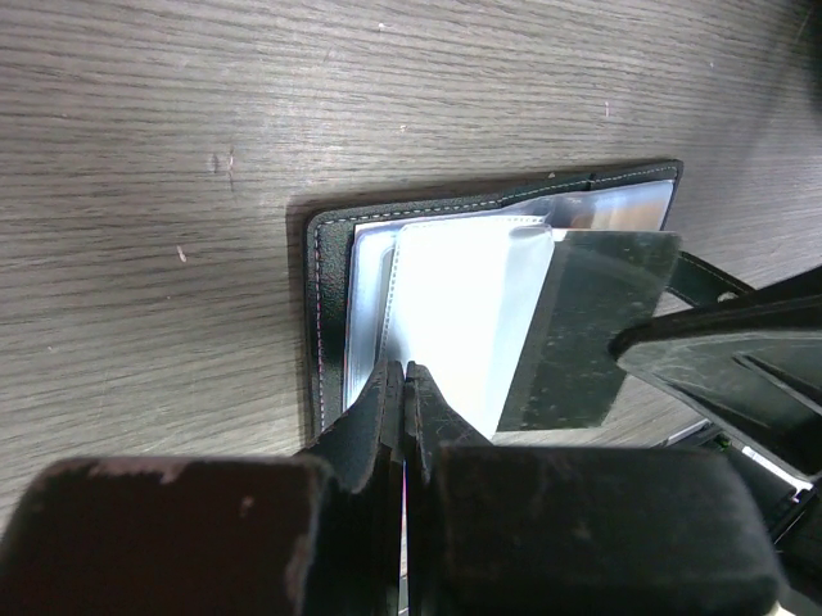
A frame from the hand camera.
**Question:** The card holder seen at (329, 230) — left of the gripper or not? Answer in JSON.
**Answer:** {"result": true}

